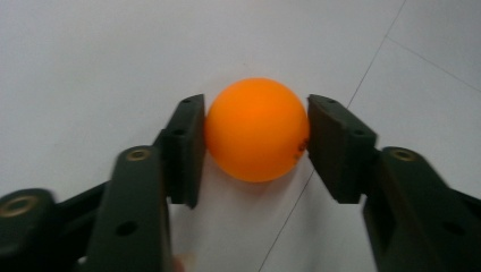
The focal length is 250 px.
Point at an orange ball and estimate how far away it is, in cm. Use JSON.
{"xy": [255, 120], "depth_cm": 8.3}
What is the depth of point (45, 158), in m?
0.102
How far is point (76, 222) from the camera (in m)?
0.067
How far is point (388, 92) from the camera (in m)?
0.136
